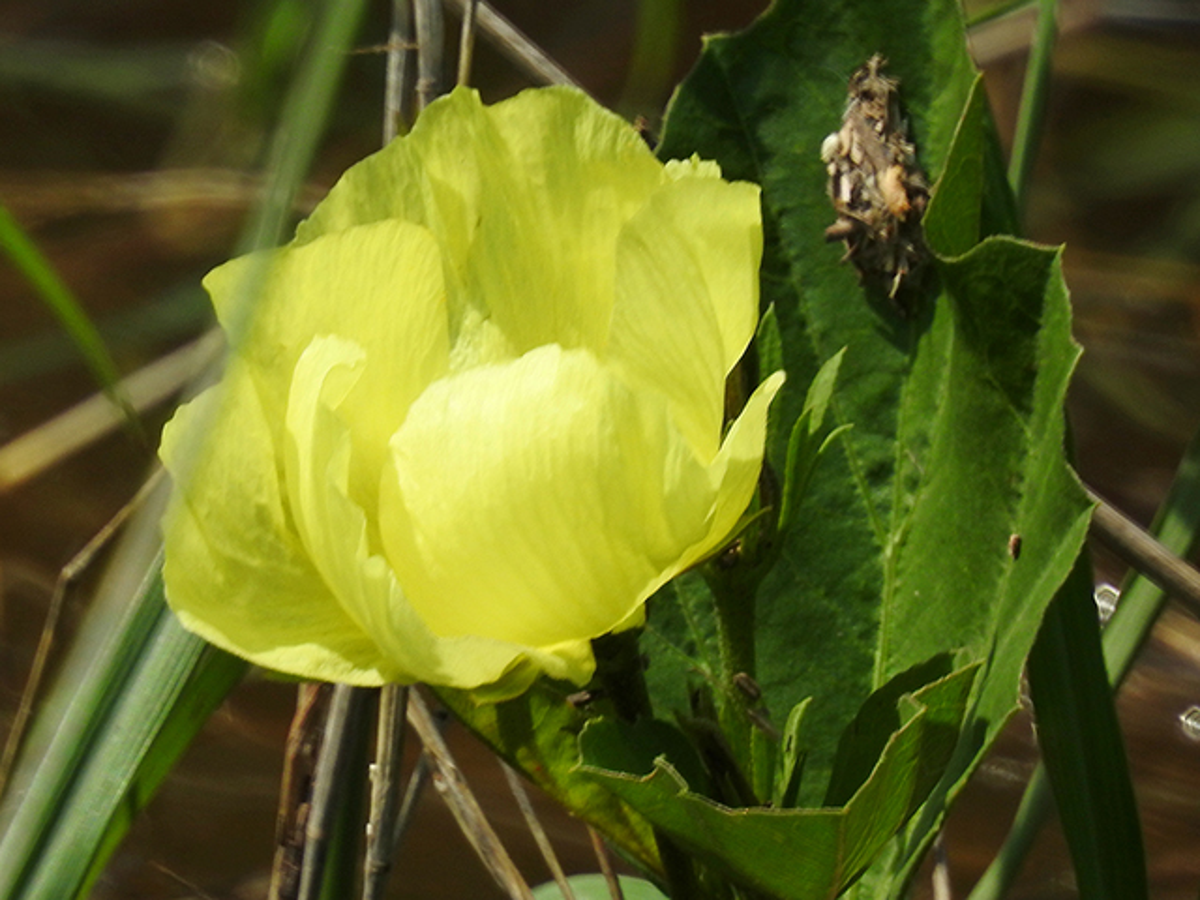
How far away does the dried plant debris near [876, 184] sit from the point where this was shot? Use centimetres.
25.5 centimetres
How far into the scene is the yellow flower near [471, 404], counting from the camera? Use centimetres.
20.1 centimetres
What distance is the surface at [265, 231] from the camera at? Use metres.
0.231 metres
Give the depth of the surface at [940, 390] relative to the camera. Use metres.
0.250 metres
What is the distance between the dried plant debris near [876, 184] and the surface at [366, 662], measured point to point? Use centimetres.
8.5 centimetres
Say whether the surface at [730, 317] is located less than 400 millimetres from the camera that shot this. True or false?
True
